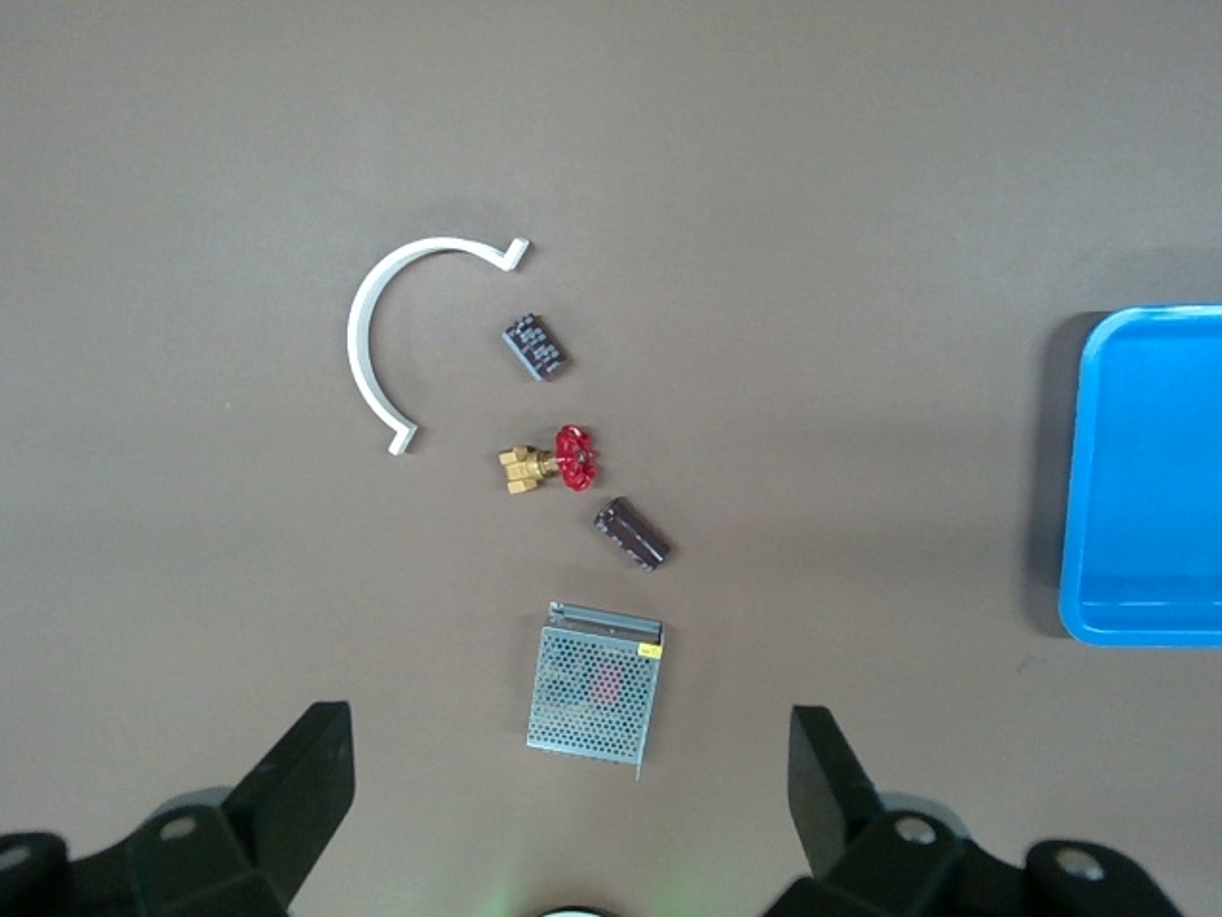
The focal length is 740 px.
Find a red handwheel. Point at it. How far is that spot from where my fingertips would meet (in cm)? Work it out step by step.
Where the fingertips would meet: pixel (570, 746), depth ~ 16.4 cm
Red handwheel: pixel (575, 453), depth ~ 56.8 cm
Ahead = object depth - fingertip depth = 56.8 - 16.4 = 40.4 cm
Right of the fingertips ~ -2.1 cm
Down from the fingertips ~ -7.2 cm
Straight-line distance = sqrt(ahead**2 + right**2 + down**2) = sqrt(40.4**2 + (-2.1)**2 + (-7.2)**2) = 41.1 cm
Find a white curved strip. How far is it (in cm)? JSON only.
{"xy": [506, 258], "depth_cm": 56.1}
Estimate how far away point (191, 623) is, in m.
0.660
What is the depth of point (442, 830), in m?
0.684
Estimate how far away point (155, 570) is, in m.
0.653
